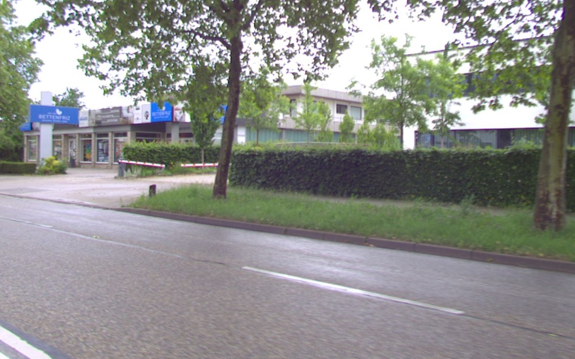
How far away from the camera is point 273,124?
3425 cm

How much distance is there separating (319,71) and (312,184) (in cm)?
416

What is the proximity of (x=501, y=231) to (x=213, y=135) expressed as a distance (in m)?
24.0

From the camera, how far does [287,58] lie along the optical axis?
56.9 ft

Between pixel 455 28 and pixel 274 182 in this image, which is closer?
pixel 455 28

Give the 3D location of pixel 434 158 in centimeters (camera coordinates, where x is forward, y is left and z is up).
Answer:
(1518, -441, 61)

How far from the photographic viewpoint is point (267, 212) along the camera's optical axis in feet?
39.8

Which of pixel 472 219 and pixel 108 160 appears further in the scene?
pixel 108 160

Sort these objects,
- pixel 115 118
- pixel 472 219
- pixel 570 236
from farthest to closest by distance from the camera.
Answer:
pixel 115 118
pixel 472 219
pixel 570 236

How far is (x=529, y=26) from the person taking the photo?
12.4 metres

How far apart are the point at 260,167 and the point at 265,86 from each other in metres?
3.39

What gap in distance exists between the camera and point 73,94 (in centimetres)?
6041

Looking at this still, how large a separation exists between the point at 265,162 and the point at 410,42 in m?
7.41

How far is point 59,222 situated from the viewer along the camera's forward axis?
11.9 metres

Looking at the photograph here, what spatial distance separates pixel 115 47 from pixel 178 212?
5.49 m

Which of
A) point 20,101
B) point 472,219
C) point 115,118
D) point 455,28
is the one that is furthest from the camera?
point 115,118

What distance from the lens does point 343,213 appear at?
11.5 meters

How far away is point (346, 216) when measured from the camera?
10.9 meters

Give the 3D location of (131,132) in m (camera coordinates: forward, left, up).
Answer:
(41.21, 12.83, 3.82)

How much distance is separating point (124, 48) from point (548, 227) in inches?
488

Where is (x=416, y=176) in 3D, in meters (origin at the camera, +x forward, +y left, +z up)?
(15.71, -4.01, 0.10)

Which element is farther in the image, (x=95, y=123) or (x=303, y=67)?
(x=95, y=123)

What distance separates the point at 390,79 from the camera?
63.5 feet
